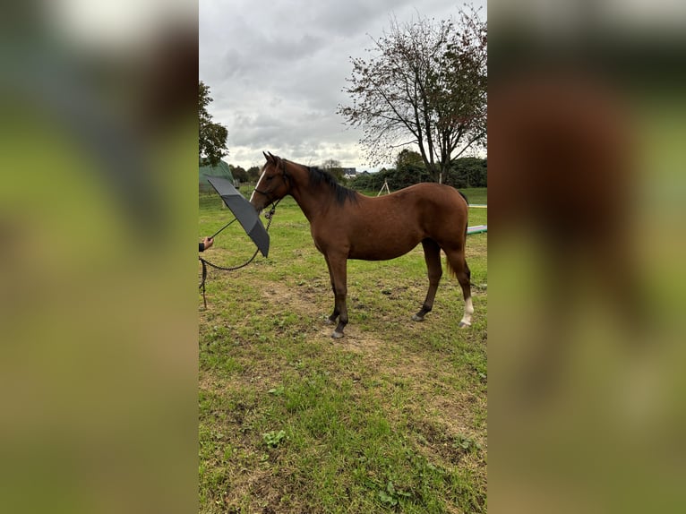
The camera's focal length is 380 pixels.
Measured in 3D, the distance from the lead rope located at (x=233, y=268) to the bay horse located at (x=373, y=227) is 1.42 m.
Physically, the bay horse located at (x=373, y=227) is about 2.06 m in length.
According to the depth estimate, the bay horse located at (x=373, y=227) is 3.50 m from the camera.
